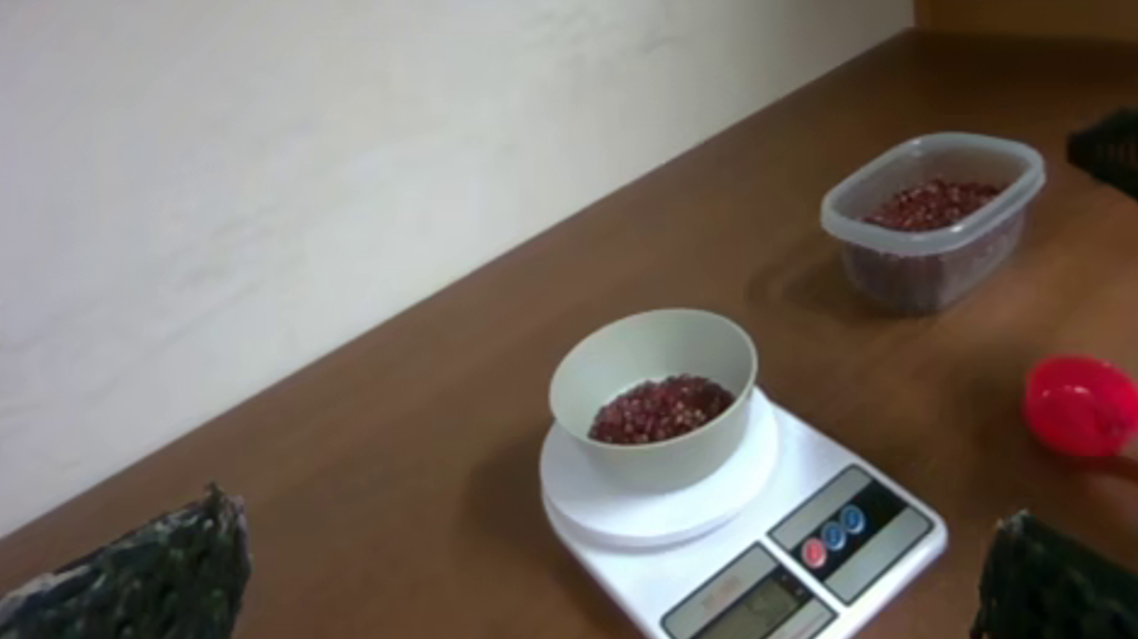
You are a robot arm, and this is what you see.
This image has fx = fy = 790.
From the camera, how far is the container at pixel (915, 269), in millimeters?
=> 545 millimeters.
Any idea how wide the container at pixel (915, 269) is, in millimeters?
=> 167 millimeters.
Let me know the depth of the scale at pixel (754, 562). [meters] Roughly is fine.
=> 0.41 meters.
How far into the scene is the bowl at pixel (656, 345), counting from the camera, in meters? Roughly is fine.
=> 0.50 meters.
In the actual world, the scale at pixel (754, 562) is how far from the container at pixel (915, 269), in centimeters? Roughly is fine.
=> 24 centimeters.
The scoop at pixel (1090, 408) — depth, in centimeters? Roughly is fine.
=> 44 centimeters.
